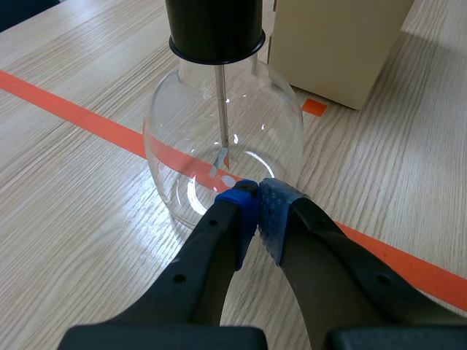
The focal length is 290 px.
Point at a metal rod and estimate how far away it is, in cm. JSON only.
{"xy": [220, 68], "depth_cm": 11.4}
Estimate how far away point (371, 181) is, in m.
0.217
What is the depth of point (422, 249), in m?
0.185
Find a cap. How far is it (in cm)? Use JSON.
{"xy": [214, 32], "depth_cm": 10.3}
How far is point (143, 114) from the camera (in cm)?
26.0
